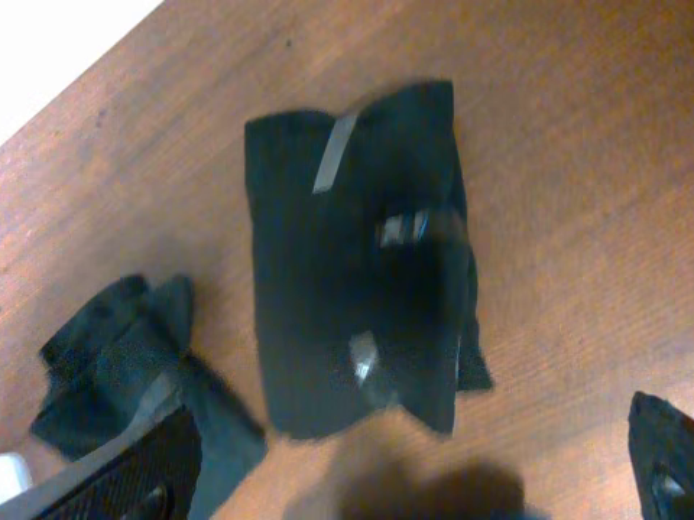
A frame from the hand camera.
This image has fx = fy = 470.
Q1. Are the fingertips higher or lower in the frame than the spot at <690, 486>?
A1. higher

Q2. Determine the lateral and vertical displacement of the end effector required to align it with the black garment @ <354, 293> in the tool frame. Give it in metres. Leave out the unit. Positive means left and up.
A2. [0.019, -0.039]

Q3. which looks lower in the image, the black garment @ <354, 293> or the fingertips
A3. the fingertips

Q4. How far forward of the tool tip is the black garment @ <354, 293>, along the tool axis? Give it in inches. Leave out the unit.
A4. 5.0

